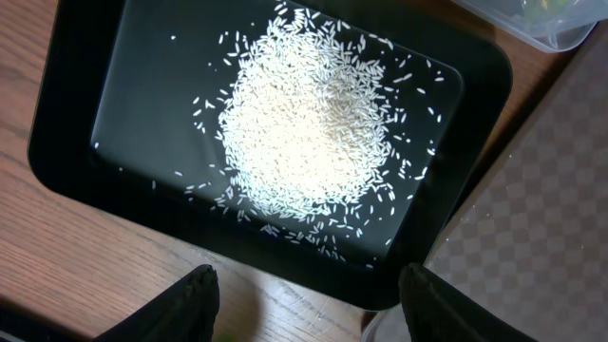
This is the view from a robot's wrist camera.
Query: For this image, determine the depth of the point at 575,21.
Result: It's 0.199 metres away.
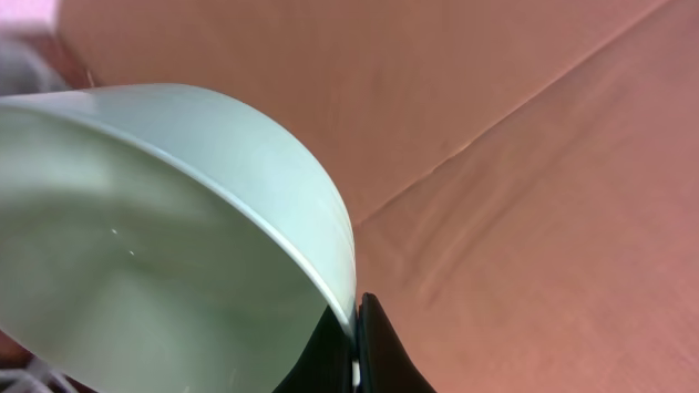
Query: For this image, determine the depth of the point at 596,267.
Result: It's 0.283 metres away.
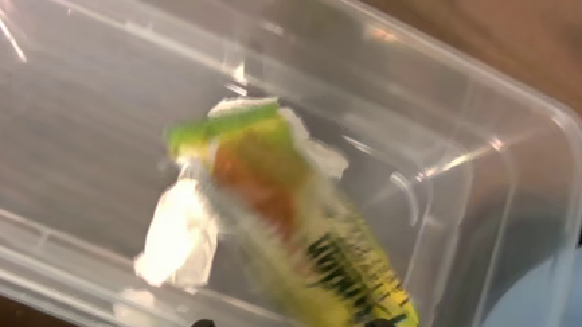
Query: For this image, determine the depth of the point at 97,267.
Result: It's 0.216 metres away.
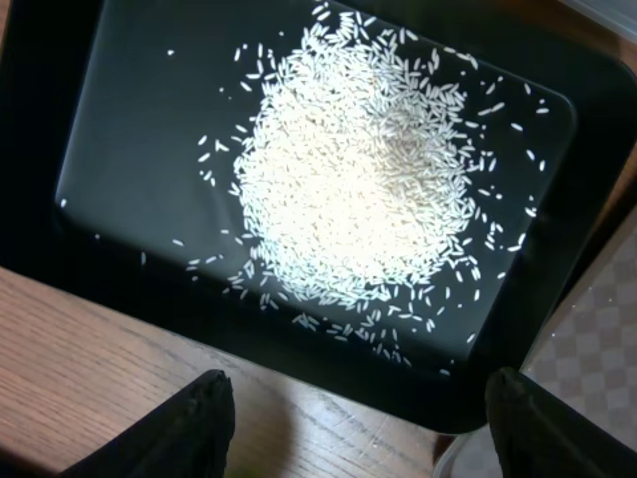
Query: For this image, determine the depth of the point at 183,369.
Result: It's 0.264 metres away.
